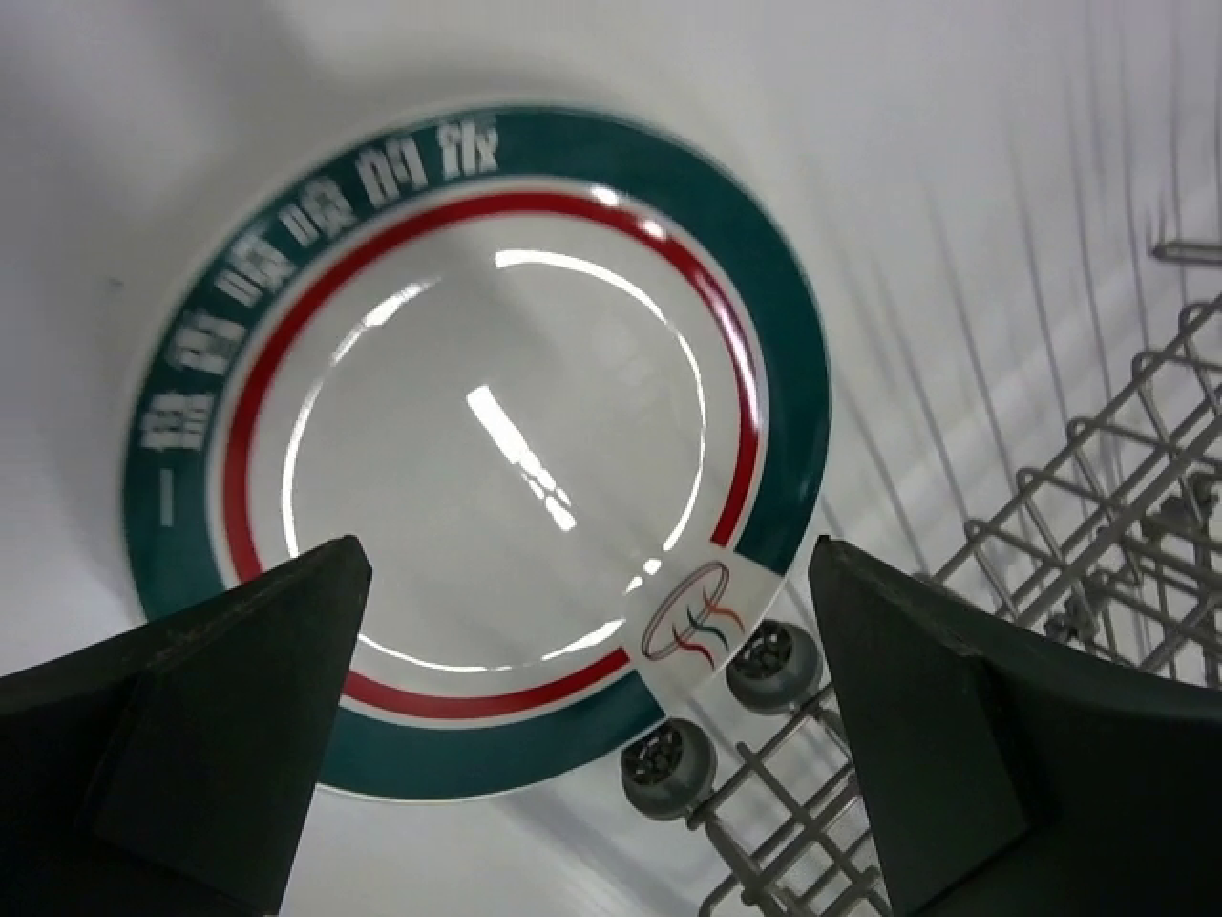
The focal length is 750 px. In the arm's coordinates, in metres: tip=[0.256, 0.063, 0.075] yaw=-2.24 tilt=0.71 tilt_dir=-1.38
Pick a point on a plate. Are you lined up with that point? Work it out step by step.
Plate: pixel (506, 344)
Spot straight below the gripper: (469, 450)
Gap right in the picture ≈ 0.012 m
Gap up in the picture ≈ 0.028 m
Picture right, in the arm's axes = (cos(yaw), sin(yaw)) = (cos(-2.24), sin(-2.24)) = (-0.620, -0.784)
Picture up, in the arm's axes = (-sin(yaw), cos(yaw)) = (0.784, -0.620)
Move = gap right · picture right + gap up · picture up = 0.012 · (-0.620, -0.784) + 0.028 · (0.784, -0.620) = (0.015, -0.027) m
Target = tip + move = (0.256, 0.063) + (0.015, -0.027) = (0.271, 0.036) m
Length of the move = √(0.015² + (-0.027)²) = 0.031 m
Lined up (within 0.02 m)? 0.031 ≥ 0.02, so no
